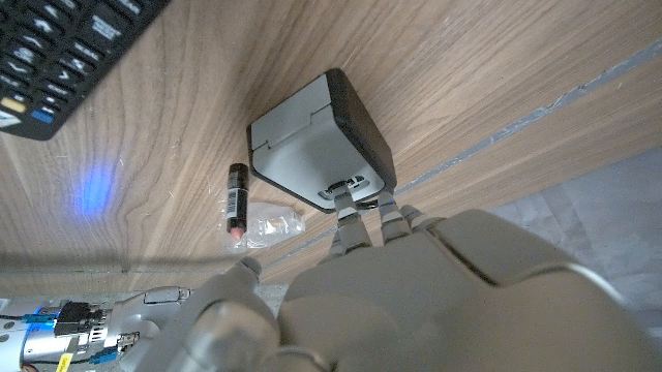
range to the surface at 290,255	54 centimeters
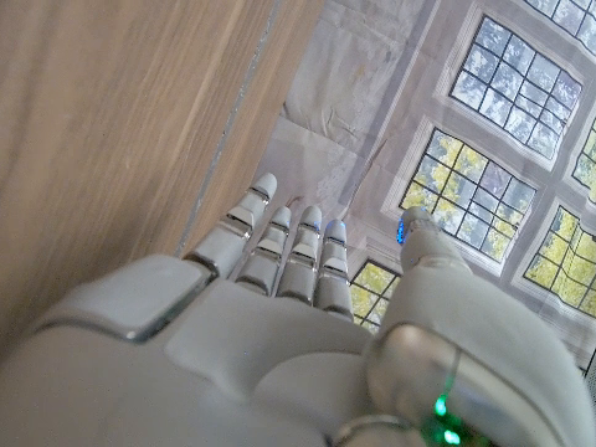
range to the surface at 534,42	55 centimeters
